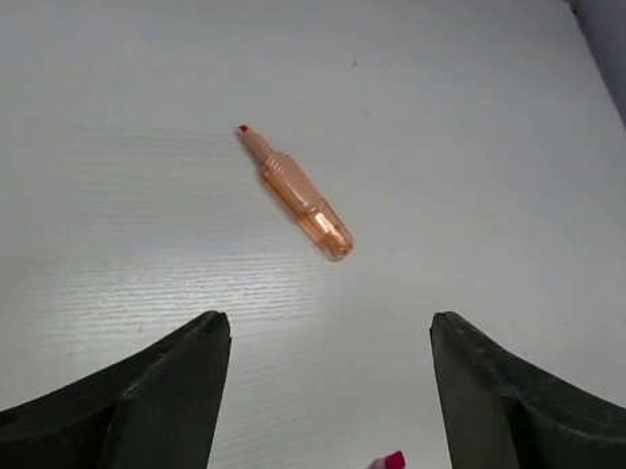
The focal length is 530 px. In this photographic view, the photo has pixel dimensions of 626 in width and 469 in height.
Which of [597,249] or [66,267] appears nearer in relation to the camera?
[66,267]

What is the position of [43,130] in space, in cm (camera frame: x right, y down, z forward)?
(-15.6, -6.0, 31.9)

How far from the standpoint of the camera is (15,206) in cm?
29.4

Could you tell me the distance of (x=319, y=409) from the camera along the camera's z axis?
0.33m

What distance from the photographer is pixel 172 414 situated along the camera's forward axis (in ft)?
0.34

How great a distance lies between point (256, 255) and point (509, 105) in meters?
0.38

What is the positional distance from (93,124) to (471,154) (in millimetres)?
338

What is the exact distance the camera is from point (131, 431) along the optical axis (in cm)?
8.5

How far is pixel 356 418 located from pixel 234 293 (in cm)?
11.3

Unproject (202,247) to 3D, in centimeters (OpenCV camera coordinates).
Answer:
(-6.9, 0.8, 33.6)

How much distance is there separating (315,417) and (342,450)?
27mm

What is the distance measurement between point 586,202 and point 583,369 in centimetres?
20.8

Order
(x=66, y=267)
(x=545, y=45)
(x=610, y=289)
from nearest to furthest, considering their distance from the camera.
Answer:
(x=66, y=267)
(x=610, y=289)
(x=545, y=45)

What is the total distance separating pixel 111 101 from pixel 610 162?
23.21 inches

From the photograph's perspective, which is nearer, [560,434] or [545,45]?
[560,434]

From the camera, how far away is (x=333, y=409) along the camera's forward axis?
1.090 ft

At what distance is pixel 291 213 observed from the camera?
37.8 centimetres

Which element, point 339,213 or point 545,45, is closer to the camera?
point 339,213

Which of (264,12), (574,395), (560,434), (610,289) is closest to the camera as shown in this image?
(560,434)

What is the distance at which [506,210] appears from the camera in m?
0.50

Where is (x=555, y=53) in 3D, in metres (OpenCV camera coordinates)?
(0.322, -0.240, 0.688)

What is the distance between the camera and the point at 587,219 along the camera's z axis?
1.867 ft

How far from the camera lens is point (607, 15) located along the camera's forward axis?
791 millimetres
